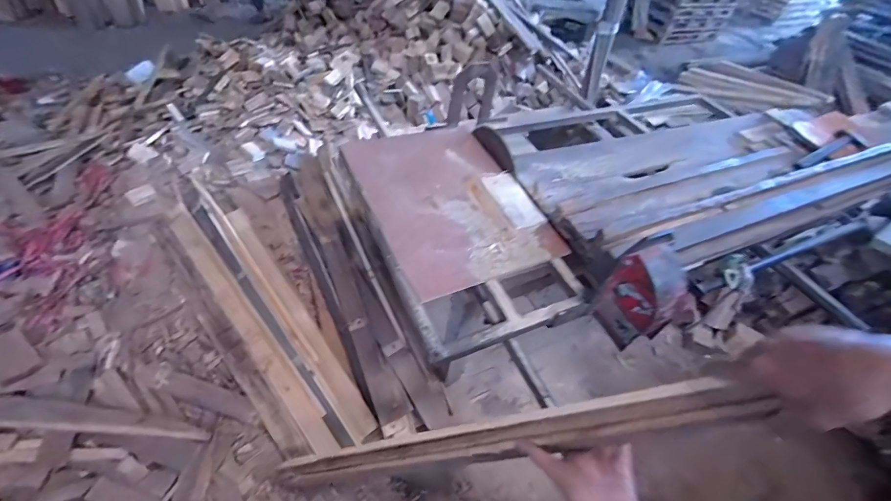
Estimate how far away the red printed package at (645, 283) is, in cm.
74.0
